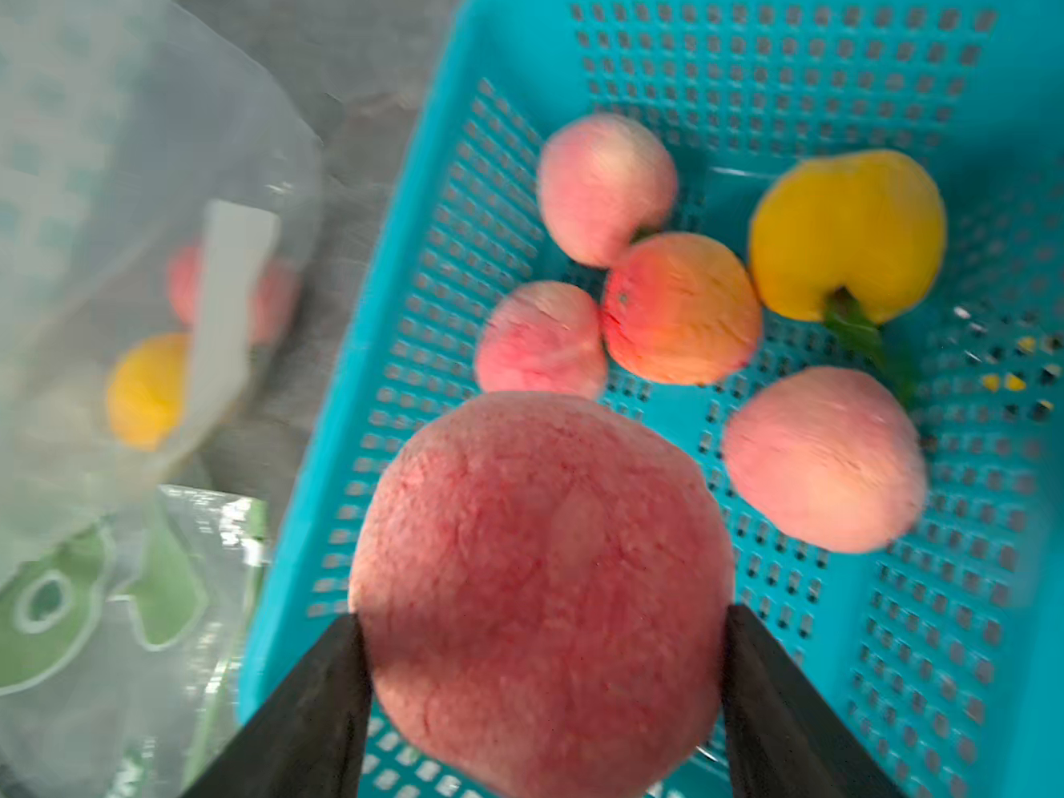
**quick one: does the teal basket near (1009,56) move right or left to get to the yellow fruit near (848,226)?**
left

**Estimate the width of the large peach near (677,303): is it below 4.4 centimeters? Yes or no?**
no

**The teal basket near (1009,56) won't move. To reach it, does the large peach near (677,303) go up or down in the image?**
up

